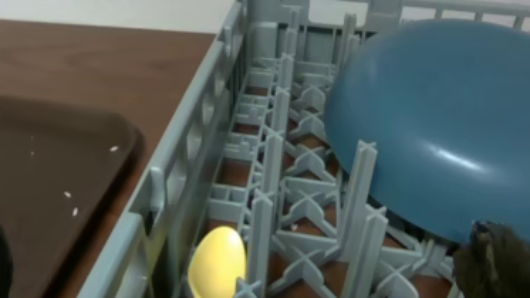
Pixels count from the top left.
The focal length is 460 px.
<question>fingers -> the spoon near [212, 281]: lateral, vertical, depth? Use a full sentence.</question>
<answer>Expressed in the hand's own frame, the displacement to the spoon near [212, 281] is 9 mm to the left, 125 mm down and 113 mm forward.</answer>
